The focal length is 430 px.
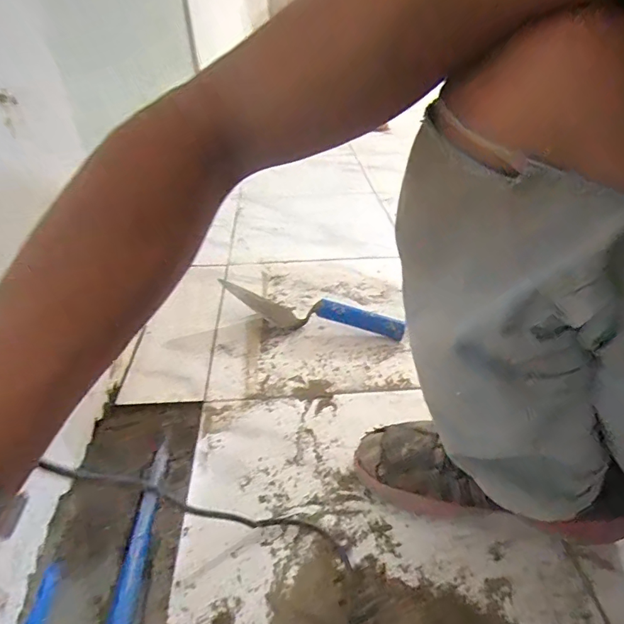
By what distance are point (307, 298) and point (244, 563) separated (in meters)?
0.466

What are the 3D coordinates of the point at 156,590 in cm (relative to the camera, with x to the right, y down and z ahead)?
(-15.1, 26.9, 42.0)

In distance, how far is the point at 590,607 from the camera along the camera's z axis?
402mm

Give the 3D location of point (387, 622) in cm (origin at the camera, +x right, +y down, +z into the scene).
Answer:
(6.7, 27.9, 39.0)

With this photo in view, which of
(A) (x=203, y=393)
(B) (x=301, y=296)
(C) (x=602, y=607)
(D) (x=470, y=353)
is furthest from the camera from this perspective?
(B) (x=301, y=296)

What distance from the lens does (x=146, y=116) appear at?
0.258 m

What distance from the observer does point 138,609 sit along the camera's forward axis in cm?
40.6

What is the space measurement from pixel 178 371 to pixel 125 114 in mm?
360

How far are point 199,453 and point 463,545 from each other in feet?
1.042

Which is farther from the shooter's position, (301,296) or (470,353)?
(301,296)

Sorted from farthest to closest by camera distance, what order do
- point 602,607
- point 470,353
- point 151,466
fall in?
point 151,466
point 602,607
point 470,353

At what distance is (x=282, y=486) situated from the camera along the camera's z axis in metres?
0.504

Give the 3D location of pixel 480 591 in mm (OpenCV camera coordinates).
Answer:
(159, 265, 411)

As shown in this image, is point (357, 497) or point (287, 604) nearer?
point (287, 604)

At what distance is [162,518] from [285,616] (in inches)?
6.57

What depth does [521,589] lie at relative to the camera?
41.2 cm

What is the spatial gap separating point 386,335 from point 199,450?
339mm

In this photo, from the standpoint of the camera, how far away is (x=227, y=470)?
0.521m

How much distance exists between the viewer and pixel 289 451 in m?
0.544

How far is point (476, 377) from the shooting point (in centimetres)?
28.5

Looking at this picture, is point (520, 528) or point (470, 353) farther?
point (520, 528)

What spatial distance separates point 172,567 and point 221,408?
0.206 meters

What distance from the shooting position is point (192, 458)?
21.13 inches
